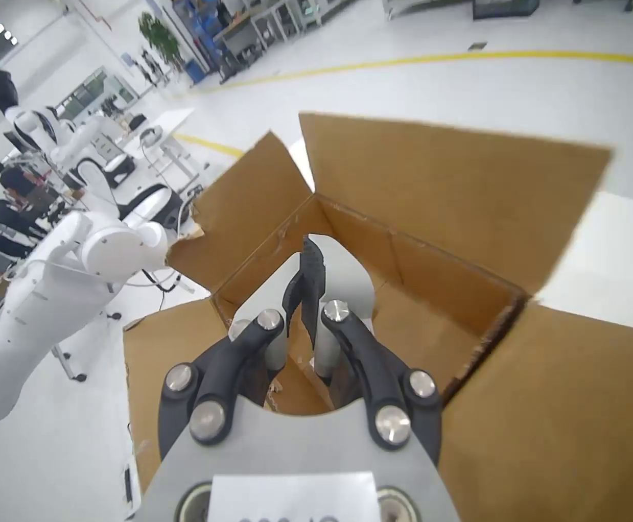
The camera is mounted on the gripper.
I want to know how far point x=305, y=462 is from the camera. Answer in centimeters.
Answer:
approx. 5.2 centimeters
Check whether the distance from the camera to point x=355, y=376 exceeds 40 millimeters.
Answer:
yes
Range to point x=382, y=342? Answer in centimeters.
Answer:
approx. 38.2 centimeters
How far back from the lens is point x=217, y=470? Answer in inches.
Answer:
approx. 1.9 inches
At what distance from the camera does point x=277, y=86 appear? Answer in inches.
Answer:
approx. 123.6 inches
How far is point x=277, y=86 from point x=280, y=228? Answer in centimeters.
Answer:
approx. 362.2 centimeters
